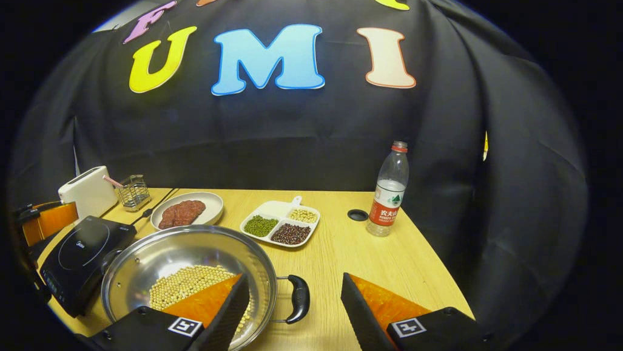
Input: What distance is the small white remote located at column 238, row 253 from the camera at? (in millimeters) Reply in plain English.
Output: I'd need a view that shows the small white remote, and this one doesn't.
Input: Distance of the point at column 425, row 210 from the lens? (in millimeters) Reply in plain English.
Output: Maybe 682 millimeters.
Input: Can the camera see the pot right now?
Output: yes
